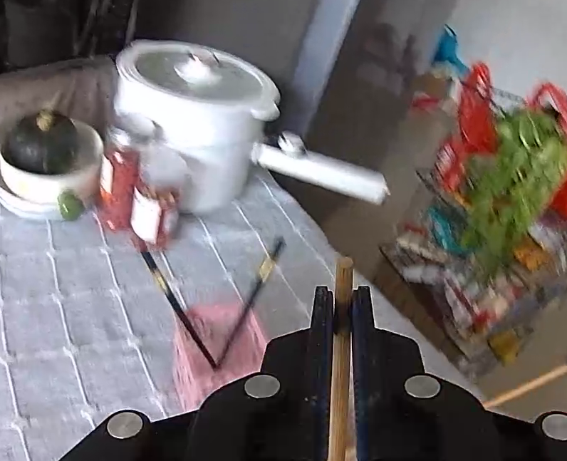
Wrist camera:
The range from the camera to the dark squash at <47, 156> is 48.7 centimetres.
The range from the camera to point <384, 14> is 77.0 centimetres.
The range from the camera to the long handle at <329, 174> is 64.1 centimetres.
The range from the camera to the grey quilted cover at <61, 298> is 44.2 centimetres.
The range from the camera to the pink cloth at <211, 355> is 36.2 centimetres.
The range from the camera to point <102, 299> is 46.2 centimetres.
